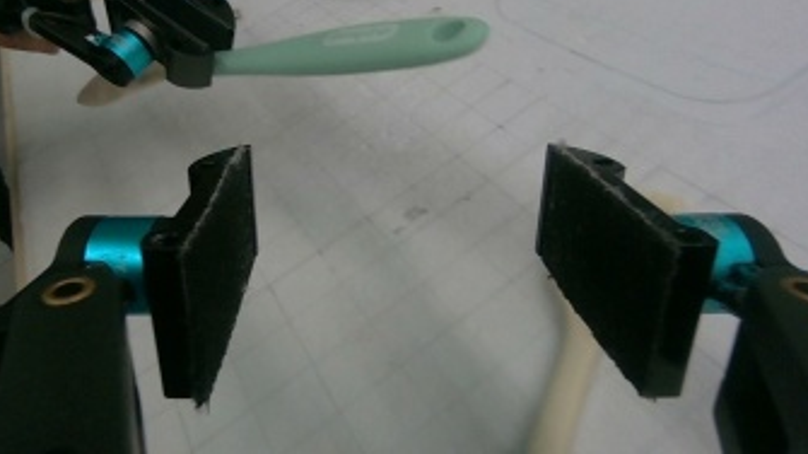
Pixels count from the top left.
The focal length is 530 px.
To grasp the green handle at (382, 47), what opening width is needed?
Answer:
1.1 cm
depth from camera for the green handle at (382, 47)
A. 13.2 cm B. 6.2 cm
Answer:
A
